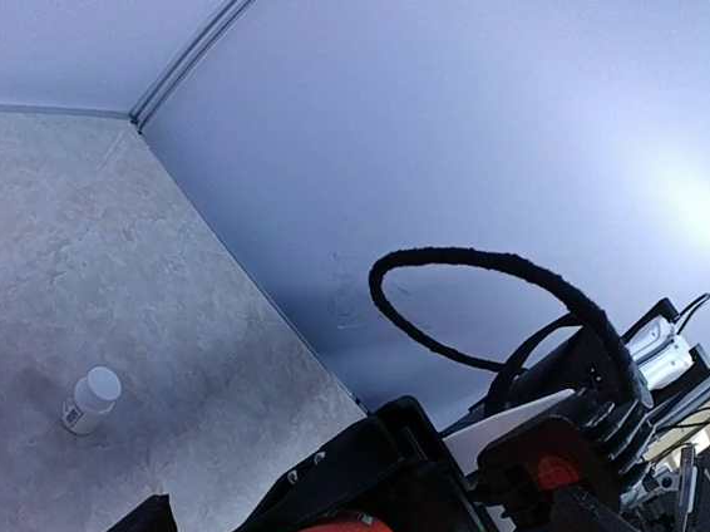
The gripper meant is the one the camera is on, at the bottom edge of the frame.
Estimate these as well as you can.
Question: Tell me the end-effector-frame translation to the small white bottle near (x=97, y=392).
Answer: 189 mm left, then 93 mm down, then 159 mm forward

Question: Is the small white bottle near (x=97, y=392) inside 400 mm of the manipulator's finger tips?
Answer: yes

